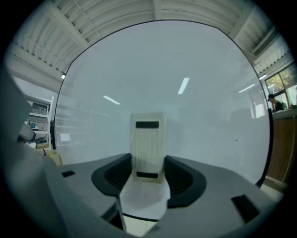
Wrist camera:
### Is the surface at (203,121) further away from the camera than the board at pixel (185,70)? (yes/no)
No.

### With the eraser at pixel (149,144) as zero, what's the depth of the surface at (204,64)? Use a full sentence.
Subtracting the depth of the eraser at pixel (149,144) from that of the surface at (204,64) gives 6.0 centimeters.

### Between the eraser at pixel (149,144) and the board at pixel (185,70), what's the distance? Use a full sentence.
In the real scene, the eraser at pixel (149,144) and the board at pixel (185,70) are separated by 21.8 centimeters, point to point.

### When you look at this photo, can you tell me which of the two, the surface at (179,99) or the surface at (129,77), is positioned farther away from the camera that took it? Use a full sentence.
Of the surface at (179,99) and the surface at (129,77), the one with the larger depth is the surface at (129,77).

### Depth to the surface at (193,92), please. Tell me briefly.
The surface at (193,92) sits 15.4 centimeters from the camera.

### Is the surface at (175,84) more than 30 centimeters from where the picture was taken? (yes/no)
No.

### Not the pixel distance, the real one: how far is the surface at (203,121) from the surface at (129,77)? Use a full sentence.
The real-world distance between the surface at (203,121) and the surface at (129,77) is approximately 23.8 centimeters.

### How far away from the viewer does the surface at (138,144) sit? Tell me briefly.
The depth of the surface at (138,144) is 9.8 centimeters.

